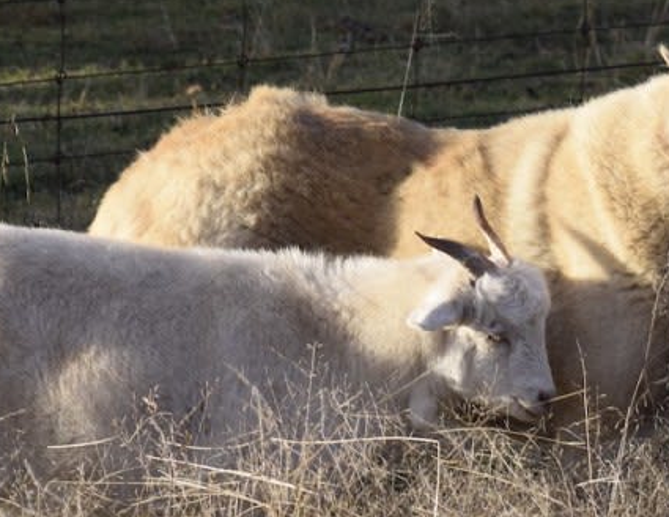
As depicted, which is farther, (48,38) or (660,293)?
(48,38)

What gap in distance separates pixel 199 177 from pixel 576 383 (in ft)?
6.06

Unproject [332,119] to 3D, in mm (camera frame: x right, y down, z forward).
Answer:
(-5, -480, 13021)

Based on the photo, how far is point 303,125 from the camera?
12929 mm

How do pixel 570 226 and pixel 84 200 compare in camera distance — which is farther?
pixel 84 200

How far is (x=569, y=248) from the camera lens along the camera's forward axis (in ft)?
38.7

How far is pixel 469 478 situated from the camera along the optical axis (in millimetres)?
10187

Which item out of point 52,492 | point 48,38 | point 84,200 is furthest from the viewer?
point 48,38

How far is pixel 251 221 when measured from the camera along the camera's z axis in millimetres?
12759

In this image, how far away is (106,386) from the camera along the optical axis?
34.8 feet

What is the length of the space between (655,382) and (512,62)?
11656 millimetres

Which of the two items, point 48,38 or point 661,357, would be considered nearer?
point 661,357

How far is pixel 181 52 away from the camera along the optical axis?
2392cm

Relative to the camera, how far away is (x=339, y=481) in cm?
1035

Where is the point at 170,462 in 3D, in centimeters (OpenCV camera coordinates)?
(-43, 54, 1002)

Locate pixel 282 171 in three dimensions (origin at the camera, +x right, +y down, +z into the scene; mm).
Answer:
(-175, -294, 12719)

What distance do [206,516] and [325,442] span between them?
37 cm

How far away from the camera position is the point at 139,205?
13135 mm

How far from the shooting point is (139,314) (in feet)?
35.6

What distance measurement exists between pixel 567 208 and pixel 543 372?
78 centimetres

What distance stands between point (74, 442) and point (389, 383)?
47.6 inches

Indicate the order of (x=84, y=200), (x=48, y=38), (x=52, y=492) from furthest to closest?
(x=48, y=38) > (x=84, y=200) > (x=52, y=492)

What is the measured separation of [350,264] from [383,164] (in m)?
1.04
